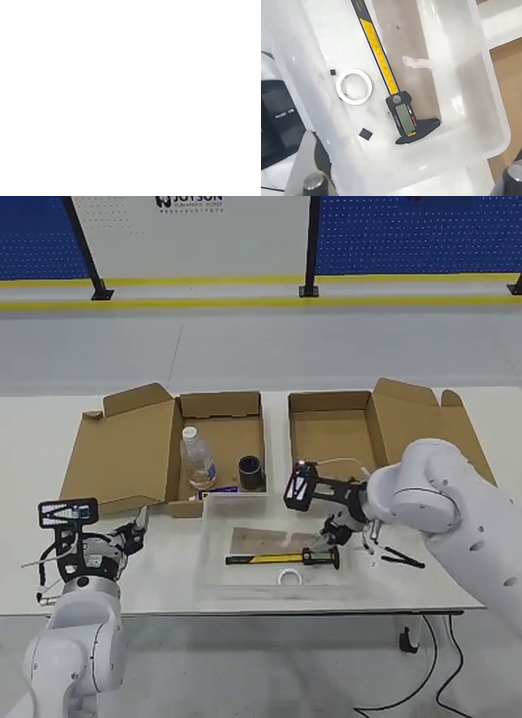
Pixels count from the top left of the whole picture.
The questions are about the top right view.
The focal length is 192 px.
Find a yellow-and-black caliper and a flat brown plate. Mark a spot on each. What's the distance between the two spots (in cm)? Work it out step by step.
Yellow-and-black caliper: at (385, 78), depth ≈ 26.6 cm
Flat brown plate: at (401, 32), depth ≈ 26.3 cm
Gap across the image ≈ 6.8 cm
Depth gap = 26.6 − 26.3 = 0.3 cm
Distance = √(gap across the image² + depth gap²) = √(6.8² + 0.3²) = 6.8 cm
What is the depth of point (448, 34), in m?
0.265
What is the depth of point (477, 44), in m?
0.186
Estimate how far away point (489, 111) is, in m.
0.214
